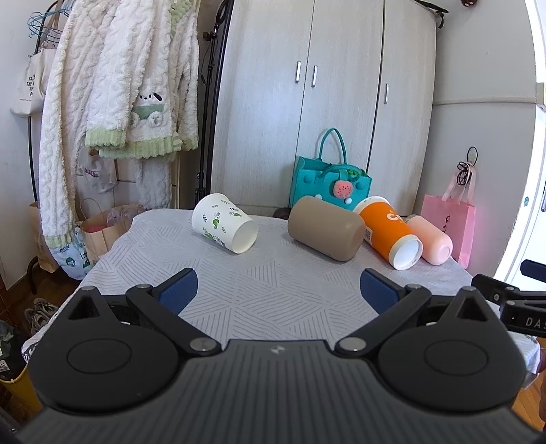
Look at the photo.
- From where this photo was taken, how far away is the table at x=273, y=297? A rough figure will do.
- 0.27 m
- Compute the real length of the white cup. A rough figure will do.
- 0.10 m
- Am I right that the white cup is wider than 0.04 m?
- yes
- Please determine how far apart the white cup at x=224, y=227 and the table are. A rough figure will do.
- 0.12 m
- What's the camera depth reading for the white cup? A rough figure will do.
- 0.34 m
